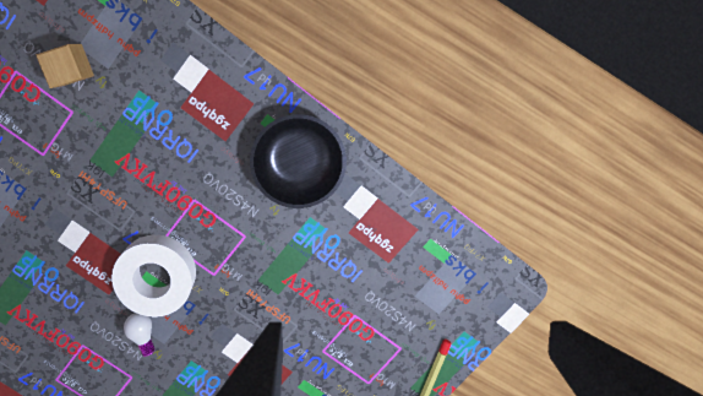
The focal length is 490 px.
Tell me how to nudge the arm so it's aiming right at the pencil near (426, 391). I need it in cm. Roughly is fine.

8 centimetres to the right, 22 centimetres down.

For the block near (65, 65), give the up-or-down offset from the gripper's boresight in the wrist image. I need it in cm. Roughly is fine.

7 centimetres up.

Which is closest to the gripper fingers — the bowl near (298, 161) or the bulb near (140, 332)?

The bowl.

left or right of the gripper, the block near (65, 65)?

Left.

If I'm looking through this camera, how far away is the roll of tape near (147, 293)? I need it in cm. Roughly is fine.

About 42 centimetres.

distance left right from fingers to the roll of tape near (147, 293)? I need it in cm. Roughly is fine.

16 centimetres to the left.

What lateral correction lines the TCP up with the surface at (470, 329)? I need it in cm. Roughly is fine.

12 centimetres to the right.

